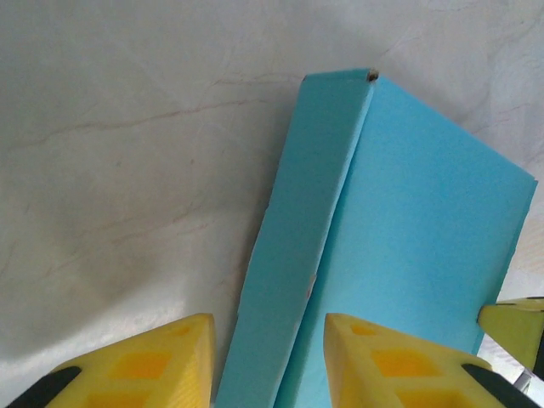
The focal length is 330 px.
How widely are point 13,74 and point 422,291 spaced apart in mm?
167

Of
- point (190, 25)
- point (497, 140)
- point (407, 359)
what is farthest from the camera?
point (497, 140)

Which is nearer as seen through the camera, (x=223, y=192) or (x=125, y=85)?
(x=125, y=85)

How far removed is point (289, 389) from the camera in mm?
106

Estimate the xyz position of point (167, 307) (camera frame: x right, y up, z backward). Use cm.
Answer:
(-3.3, -3.3, -10.9)

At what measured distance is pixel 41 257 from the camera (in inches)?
3.29

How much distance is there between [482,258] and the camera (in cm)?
19.8

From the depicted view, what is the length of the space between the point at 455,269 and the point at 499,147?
0.13m

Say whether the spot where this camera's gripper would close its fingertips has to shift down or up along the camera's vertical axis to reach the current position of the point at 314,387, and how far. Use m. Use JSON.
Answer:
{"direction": "down", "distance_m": 0.026}

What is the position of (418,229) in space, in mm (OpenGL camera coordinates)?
(62, -10, -136)

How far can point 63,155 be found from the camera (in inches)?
3.20

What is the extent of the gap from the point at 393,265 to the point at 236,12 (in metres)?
0.10

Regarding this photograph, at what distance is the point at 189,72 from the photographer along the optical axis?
0.10m

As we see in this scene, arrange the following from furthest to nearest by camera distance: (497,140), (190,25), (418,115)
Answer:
1. (497,140)
2. (418,115)
3. (190,25)

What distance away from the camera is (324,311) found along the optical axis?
105mm

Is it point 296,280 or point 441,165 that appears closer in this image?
point 296,280

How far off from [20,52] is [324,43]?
0.09 metres

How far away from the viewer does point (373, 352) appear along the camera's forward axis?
0.07 m

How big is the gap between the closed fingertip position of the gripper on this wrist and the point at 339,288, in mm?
29

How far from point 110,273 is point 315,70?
0.321ft

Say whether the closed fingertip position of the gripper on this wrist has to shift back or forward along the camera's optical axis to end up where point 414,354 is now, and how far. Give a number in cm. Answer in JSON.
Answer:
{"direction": "back", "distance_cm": 2.3}

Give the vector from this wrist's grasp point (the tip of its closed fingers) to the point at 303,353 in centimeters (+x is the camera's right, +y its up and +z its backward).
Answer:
(1.0, -1.1, -1.1)

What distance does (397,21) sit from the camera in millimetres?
145

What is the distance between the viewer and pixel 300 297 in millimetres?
101

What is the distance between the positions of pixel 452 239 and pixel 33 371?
0.17 m

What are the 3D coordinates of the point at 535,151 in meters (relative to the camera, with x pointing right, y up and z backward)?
(0.245, 0.049, -0.302)
